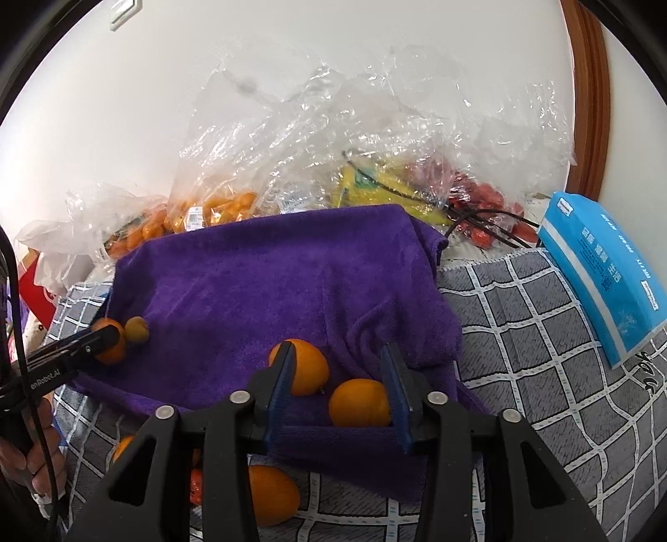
**Tell me the distance from the viewpoint to point <387, 164>. [cm] Reply in plain English.**
I'd estimate 24.4 centimeters.

**From where this photo was taken, how far away is point <176, 213>, in cm? Reply in plain English.**
About 34.2 centimeters from the camera.

**What is the distance between the camera and point <336, 422>, in cm? Reply in plain English.**
It's roughly 11.4 centimeters from the lens.

**I'd like to know the distance between point <365, 481> and point <447, 382>. [cm] Reply in plain English.**
Just about 6.4 centimeters.

**Depth to point <447, 382>, please. [cm] Reply in plain English.**
11.0 centimeters from the camera.

